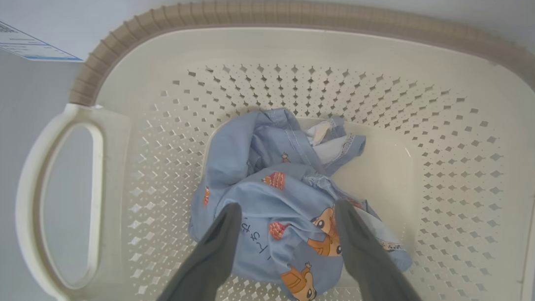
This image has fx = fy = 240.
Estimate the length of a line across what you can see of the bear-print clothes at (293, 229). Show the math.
Actual size: about 19.1 cm
Endpoints: (250, 111), (318, 295)
Size in the image = sqrt((318 - 250)^2 + (295 - 111)^2) = 196 px
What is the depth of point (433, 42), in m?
0.14
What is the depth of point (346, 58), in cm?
15.5
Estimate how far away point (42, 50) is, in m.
0.20
